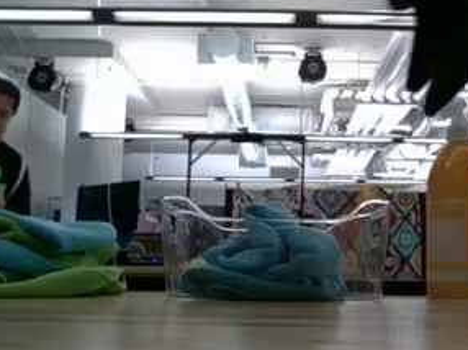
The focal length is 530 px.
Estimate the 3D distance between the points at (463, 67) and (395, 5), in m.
0.09
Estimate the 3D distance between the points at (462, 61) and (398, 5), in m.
0.09
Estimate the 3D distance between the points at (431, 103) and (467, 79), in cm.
3.9
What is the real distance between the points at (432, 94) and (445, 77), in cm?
1.9
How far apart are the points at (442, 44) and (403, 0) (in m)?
0.11
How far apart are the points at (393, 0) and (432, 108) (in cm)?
11.2
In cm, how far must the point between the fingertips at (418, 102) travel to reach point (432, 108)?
2.7
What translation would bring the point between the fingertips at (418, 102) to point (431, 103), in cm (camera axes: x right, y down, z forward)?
1.7, -0.3, 2.1
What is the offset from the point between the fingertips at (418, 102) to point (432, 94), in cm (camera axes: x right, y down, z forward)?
1.9, -1.2, 2.2
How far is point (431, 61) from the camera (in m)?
0.43
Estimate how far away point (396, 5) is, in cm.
51.4
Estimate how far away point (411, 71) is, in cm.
44.0
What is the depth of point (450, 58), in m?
0.49
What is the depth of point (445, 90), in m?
0.49
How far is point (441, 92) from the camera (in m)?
0.49
